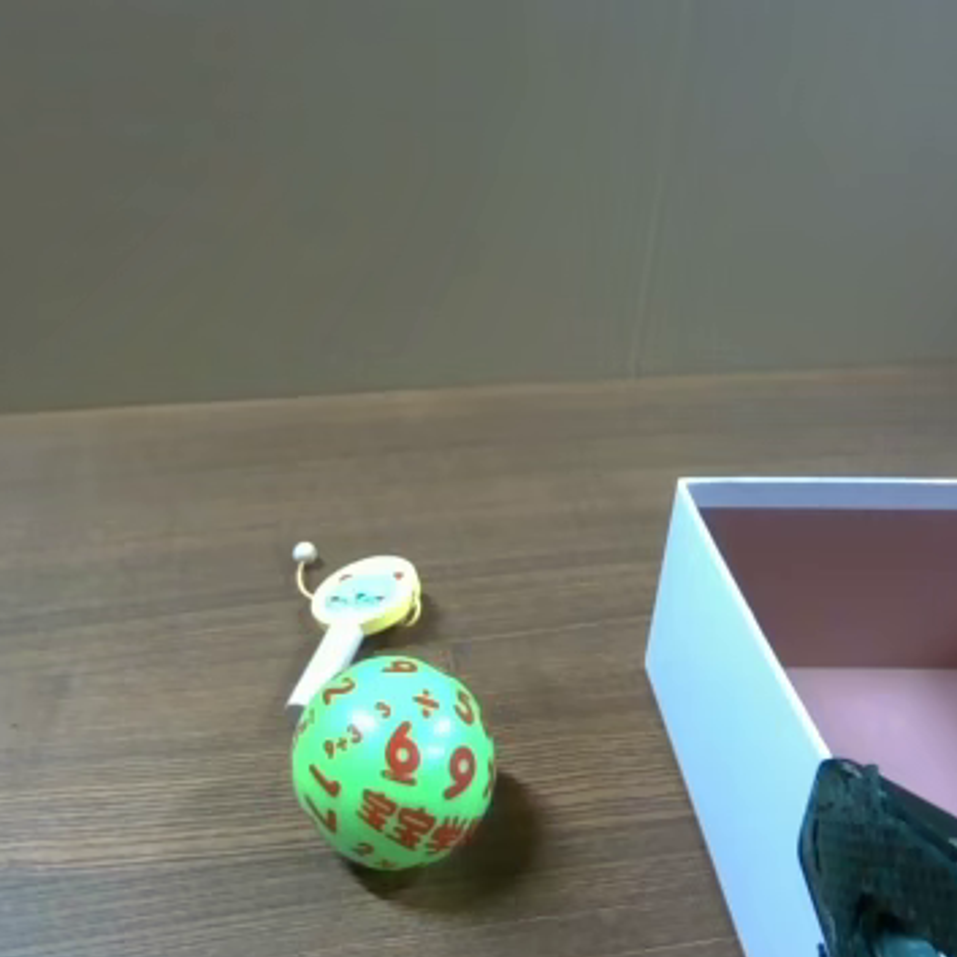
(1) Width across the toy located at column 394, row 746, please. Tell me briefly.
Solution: Width-wise, the toy located at column 394, row 746 comes in at 6.2 cm.
